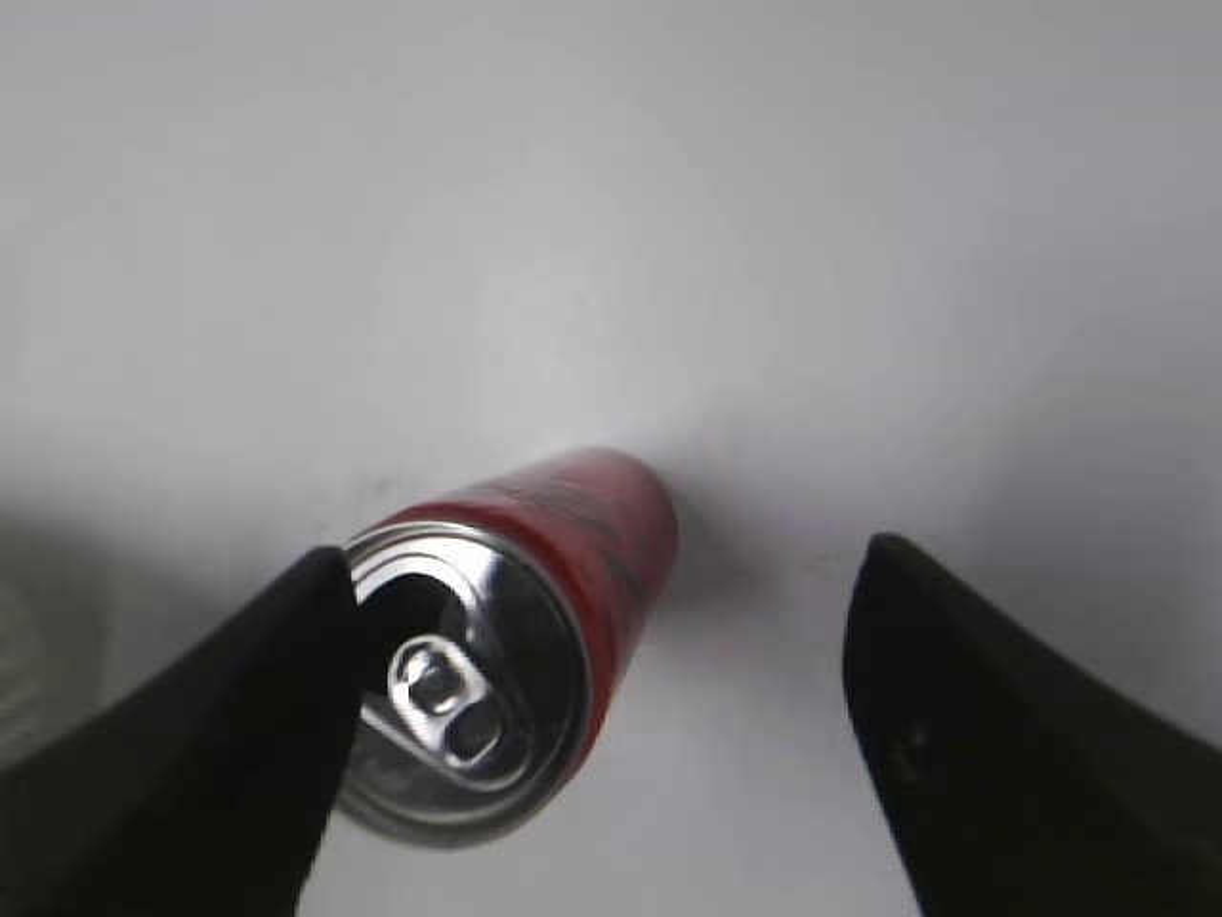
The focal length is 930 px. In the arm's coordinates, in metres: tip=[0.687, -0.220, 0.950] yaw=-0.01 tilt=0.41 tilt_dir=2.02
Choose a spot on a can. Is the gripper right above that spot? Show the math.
Can: at (501, 640)
Spot straight below the gripper: (632, 579)
Offset right in the picture ≈ -0.016 m
Offset up in the picture ≈ -0.005 m
Picture right, in the arm's axes = (cos(yaw), sin(yaw)) = (cos(-0.01), sin(-0.01)) = (1.000, -0.010)
Picture up, in the arm's axes = (-sin(yaw), cos(yaw)) = (0.010, 1.000)
Move = offset right * picture right + offset up * picture up = -0.016 * (1.000, -0.010) + (-0.005) * (0.010, 1.000) = (-0.016, -0.005) m
Goal = tip + move = (0.687, -0.220) + (-0.016, -0.005) = (0.671, -0.225) m
Length of the move = sqrt((-0.016)^2 + (-0.005)^2) = 0.017 m
Lined up (within 0.02 m)? 0.017 < 0.02, so yes
